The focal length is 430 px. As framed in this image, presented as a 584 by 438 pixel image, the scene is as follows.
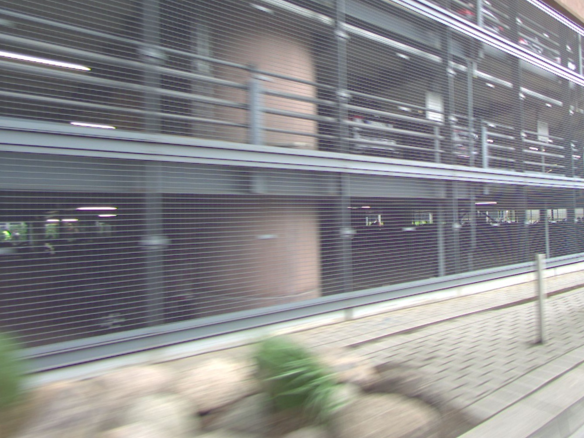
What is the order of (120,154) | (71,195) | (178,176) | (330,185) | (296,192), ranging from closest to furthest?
(71,195)
(120,154)
(178,176)
(296,192)
(330,185)

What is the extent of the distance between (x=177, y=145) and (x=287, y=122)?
219cm

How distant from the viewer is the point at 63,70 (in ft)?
13.9

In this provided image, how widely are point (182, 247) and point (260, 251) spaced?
1692 mm

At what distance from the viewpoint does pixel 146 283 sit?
33.1 feet

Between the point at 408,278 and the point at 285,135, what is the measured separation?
700 cm

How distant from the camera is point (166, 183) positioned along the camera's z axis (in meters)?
4.80

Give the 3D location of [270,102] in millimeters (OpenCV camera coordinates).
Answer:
(-294, -1601, 6215)

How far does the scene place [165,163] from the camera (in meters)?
4.84

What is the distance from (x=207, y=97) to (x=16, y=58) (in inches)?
101

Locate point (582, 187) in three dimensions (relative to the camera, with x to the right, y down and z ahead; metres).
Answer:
(7.27, -0.74, 10.18)

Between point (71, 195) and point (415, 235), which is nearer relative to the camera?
point (71, 195)

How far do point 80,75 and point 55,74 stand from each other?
0.29m

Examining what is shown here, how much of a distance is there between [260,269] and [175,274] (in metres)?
2.95

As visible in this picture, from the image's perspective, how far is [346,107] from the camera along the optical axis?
5.86 m

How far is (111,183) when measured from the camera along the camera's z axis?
4543 mm

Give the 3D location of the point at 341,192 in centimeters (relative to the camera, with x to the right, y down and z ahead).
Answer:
(67, -34, 584)

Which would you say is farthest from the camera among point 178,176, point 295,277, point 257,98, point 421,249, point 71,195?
point 295,277

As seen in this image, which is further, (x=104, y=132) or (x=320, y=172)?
(x=320, y=172)

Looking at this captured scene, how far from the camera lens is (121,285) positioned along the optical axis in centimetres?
1031

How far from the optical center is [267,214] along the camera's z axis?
6.08m

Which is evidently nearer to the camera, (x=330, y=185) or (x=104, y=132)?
(x=104, y=132)

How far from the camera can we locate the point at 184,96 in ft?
15.8
